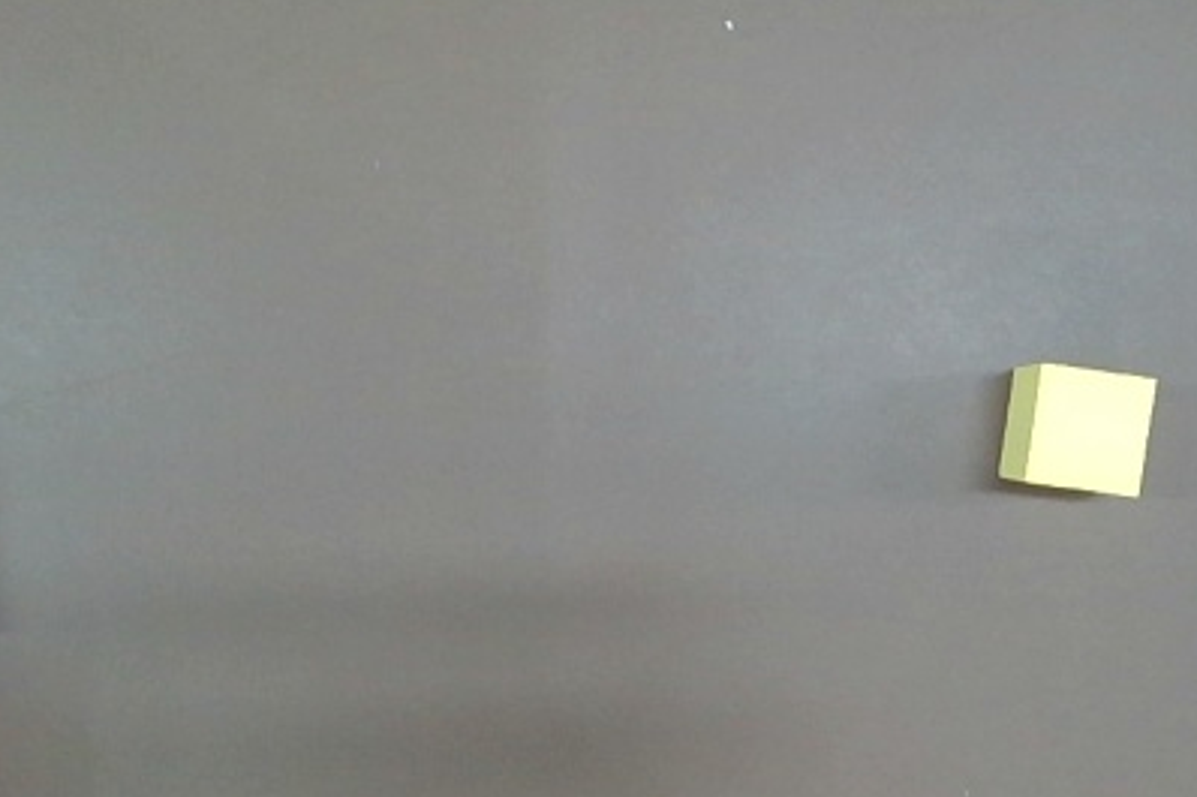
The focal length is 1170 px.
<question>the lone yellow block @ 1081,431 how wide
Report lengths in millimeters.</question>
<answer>73 millimeters</answer>
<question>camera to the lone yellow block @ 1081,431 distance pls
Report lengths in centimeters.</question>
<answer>59.2 centimeters</answer>
